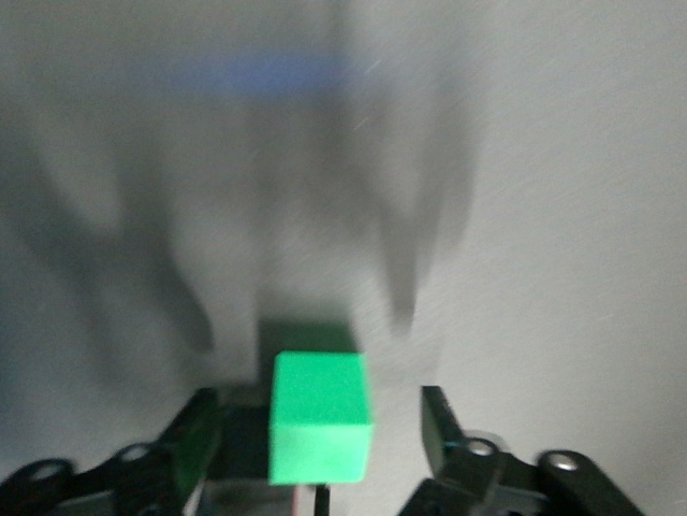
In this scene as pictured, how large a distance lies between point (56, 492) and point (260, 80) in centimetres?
11.6

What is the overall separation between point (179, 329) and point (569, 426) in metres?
0.19

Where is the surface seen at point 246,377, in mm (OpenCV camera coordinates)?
(-43, 49, 177)

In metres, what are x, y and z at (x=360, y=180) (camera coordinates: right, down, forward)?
(0.004, -0.026, 0.134)

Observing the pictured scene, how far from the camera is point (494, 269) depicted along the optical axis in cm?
15.5

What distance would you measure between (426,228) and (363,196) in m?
0.03

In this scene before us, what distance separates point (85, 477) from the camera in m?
0.11

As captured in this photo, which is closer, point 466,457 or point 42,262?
point 466,457

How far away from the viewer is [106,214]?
0.444 feet

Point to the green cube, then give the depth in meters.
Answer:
[321,416], 0.137 meters

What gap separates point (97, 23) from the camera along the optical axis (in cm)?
10.7

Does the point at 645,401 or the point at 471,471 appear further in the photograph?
the point at 645,401

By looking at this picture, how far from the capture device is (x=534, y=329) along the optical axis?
17.2 cm

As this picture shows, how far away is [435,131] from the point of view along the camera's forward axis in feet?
0.42

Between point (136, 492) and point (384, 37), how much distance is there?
0.416 feet

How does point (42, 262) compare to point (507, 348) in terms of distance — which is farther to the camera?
point (507, 348)

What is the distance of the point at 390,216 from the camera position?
0.463 feet

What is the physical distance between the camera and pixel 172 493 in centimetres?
9.0
